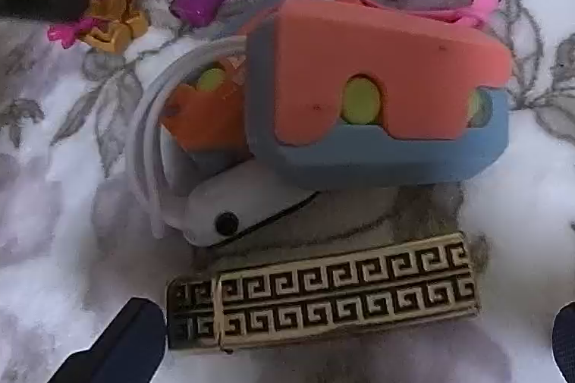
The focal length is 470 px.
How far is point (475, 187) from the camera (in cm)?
13.0
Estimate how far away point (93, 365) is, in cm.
7.4
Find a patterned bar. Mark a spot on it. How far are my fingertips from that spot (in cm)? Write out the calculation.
Where the fingertips would meet: pixel (359, 293), depth ≈ 12.9 cm
Patterned bar: pixel (412, 282), depth ≈ 10.7 cm
Ahead = object depth − fingertip depth = 10.7 − 12.9 = -2.2 cm
Right of the fingertips ≈ 1.2 cm
Down from the fingertips ≈ -0.9 cm
Straight-line distance = √(ahead² + right² + down²) = √((-2.2)² + 1.2² + (-0.9)²) = 2.7 cm
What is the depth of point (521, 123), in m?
0.136
